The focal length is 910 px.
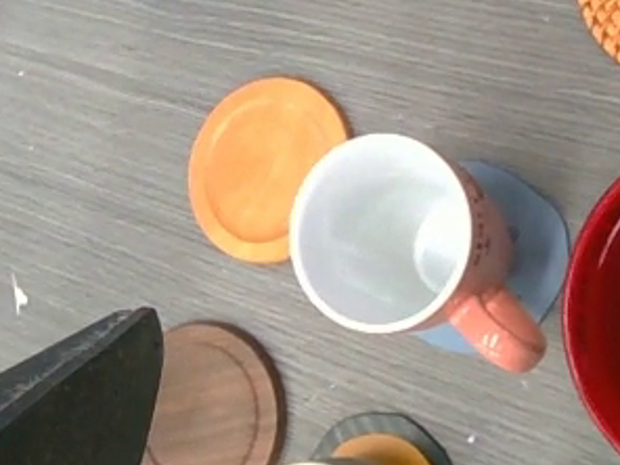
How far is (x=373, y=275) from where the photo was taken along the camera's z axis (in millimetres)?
324

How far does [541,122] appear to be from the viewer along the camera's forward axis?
1.243 ft

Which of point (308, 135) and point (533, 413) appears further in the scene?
point (308, 135)

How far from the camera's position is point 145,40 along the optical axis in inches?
19.42

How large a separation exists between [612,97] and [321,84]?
0.459 ft

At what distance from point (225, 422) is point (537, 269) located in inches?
6.52

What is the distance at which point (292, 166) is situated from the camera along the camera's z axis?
43.2 centimetres

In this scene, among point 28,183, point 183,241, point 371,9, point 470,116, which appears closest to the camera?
point 470,116

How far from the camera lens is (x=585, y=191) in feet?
1.201

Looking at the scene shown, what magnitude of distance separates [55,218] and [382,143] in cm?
25.6

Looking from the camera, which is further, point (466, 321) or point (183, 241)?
point (183, 241)

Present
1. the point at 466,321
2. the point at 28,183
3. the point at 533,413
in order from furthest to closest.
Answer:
the point at 28,183, the point at 533,413, the point at 466,321

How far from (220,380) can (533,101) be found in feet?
0.639

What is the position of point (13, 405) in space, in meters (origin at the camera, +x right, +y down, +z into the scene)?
(-0.033, 0.019, 0.106)

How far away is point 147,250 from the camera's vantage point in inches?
18.78

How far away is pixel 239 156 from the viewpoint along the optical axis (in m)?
0.448

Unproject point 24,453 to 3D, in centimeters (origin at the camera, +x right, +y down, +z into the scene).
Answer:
(-3.1, 2.5, 10.5)

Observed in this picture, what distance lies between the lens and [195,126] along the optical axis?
471mm

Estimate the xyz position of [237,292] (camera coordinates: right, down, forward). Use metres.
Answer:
(-0.033, 0.029, 0.447)

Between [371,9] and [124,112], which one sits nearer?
[371,9]

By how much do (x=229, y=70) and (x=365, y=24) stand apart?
0.077 meters

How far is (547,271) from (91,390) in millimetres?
273

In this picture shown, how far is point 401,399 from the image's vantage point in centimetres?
39.7
